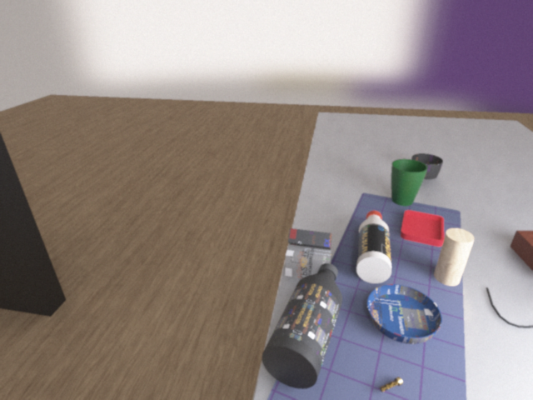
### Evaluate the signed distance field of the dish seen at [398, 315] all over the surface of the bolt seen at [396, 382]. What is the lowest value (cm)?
5.5 cm

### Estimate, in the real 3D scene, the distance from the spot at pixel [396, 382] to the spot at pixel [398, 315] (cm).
11.4 cm

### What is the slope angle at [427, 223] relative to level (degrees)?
0°

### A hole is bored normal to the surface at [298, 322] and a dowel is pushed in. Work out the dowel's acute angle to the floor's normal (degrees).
4°

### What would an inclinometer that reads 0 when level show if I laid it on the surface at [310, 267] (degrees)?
90°

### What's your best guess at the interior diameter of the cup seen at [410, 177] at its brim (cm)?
6.9 cm

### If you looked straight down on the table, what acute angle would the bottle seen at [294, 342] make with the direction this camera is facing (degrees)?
23°

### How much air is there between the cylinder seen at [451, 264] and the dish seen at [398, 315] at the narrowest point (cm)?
6.4 cm

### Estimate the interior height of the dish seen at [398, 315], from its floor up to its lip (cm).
1.5 cm

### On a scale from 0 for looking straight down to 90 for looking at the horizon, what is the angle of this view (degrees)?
60°

